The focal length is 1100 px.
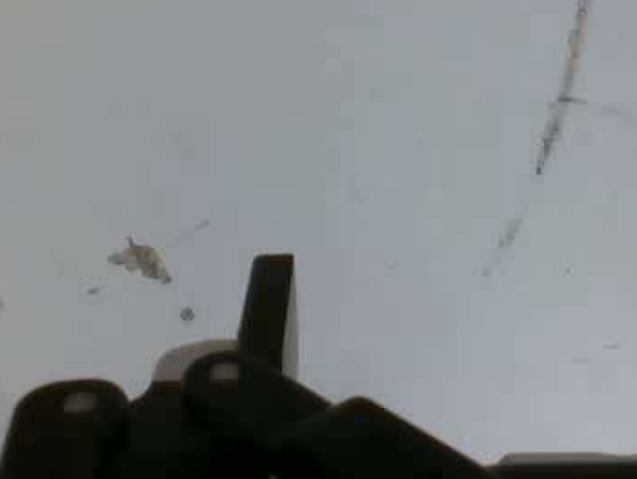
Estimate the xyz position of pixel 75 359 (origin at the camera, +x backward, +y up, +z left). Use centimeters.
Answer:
(-35.0, -3.7, 7.5)

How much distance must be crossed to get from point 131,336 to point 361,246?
0.079 meters

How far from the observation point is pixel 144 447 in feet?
0.441

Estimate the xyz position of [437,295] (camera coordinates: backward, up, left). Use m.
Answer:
(-0.364, -0.019, -0.039)

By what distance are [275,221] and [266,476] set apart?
0.241m

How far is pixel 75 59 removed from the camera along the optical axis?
0.374 metres

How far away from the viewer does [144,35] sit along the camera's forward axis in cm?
37.8

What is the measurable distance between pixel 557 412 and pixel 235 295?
110 mm

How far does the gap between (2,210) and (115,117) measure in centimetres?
4.7

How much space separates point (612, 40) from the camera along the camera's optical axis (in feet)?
1.281

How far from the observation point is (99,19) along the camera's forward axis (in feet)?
1.241

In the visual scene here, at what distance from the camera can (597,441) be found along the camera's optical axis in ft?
1.171

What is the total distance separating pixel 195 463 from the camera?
13.5cm

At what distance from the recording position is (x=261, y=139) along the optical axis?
37.2 cm

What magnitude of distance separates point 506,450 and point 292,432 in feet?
0.818

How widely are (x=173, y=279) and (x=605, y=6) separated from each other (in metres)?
0.183

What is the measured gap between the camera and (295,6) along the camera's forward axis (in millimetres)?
385

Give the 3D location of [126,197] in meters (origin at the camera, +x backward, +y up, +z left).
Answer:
(-0.364, 0.014, 0.063)
